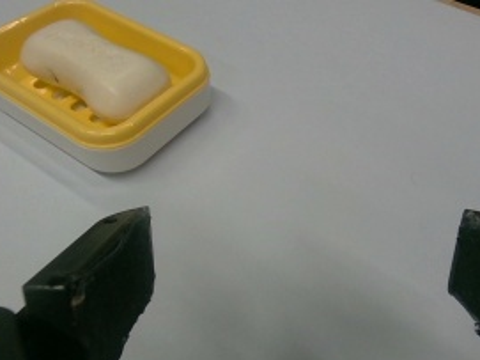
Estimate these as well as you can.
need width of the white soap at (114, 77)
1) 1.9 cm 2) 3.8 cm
2) 3.8 cm
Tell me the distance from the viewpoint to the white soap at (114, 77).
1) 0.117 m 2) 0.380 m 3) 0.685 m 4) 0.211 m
4) 0.211 m
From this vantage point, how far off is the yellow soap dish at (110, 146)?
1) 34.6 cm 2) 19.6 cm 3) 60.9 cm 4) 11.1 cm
2) 19.6 cm
